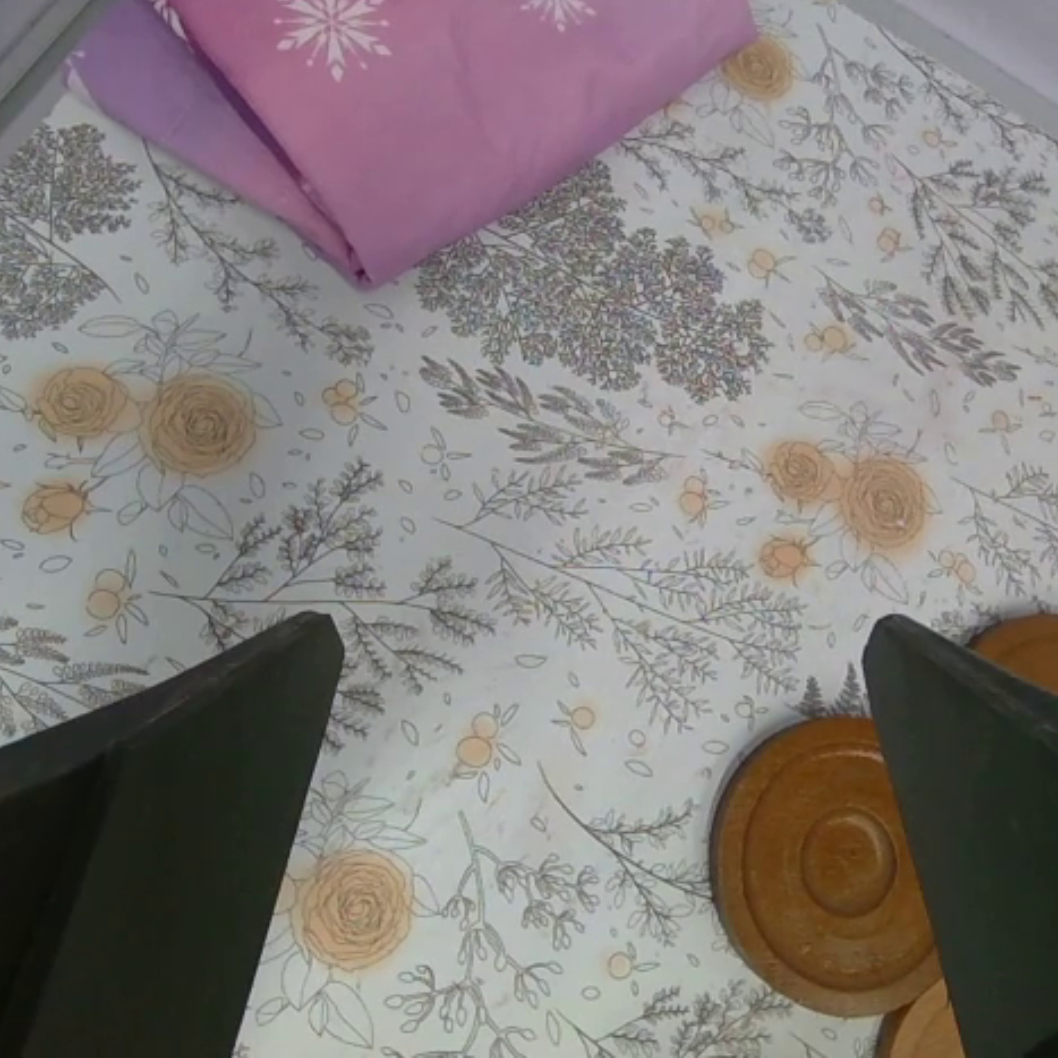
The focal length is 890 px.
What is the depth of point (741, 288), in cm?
39.0
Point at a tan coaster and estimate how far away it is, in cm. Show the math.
Position in the image: (814, 877)
Edges: (773, 737), (852, 1016)
Size in the image = sqrt((852 - 773)^2 + (1016 - 737)^2) = 290 px
Actual size: about 10.5 cm
Distance = focal length * actual size / size in the image = 890 * 10.5 / 290 = 32.2 cm
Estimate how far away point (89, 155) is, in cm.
33.3
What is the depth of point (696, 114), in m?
0.405
